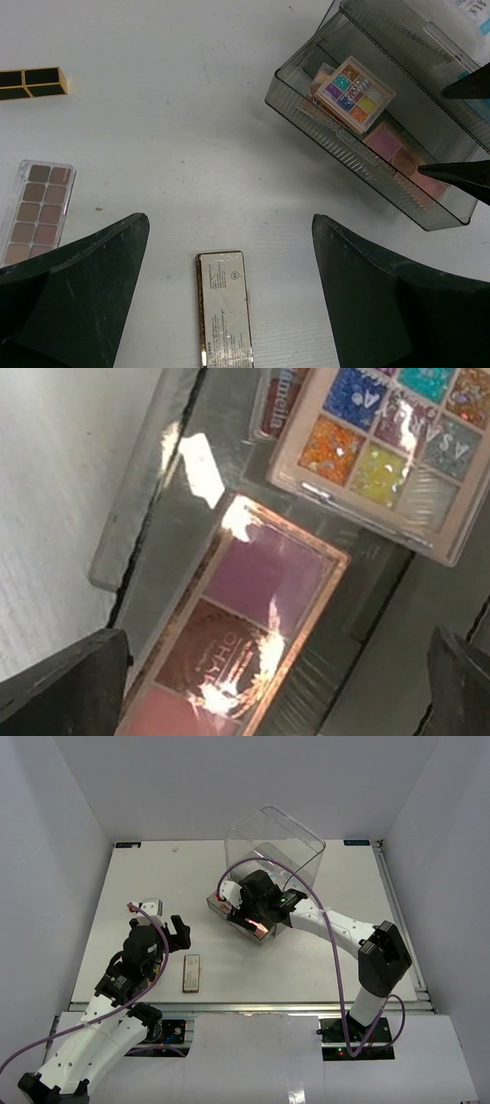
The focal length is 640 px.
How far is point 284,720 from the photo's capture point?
0.236 meters

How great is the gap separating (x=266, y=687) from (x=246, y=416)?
9.0 centimetres

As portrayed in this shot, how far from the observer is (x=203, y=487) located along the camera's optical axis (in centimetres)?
20.7

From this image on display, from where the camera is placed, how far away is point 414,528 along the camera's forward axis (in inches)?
8.25

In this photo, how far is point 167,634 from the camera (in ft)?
0.682

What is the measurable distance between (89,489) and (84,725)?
5.96 inches

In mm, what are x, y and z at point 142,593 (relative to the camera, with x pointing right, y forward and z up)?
(-33, 208, -13)

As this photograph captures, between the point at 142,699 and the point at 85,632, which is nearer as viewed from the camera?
the point at 142,699

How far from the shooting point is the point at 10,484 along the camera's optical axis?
0.829 feet

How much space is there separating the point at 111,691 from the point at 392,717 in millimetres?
102

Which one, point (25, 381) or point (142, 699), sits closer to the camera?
point (142, 699)

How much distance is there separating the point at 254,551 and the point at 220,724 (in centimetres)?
5.9

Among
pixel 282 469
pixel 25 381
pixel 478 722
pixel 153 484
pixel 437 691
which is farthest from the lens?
pixel 25 381

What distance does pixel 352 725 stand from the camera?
0.220 m

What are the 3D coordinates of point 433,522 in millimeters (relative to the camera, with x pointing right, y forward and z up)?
(64, 211, 10)

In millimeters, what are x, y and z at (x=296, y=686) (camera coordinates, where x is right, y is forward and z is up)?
(20, 236, -50)

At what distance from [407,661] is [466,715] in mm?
98

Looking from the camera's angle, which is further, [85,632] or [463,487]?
[85,632]

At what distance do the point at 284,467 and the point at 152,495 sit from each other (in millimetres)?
50

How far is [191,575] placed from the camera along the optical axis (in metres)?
0.208

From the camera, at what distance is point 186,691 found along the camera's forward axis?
21.1 cm

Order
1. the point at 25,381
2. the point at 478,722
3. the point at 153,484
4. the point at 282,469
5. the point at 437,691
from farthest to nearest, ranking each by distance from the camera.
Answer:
the point at 25,381 → the point at 282,469 → the point at 153,484 → the point at 437,691 → the point at 478,722

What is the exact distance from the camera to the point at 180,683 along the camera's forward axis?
0.210 m
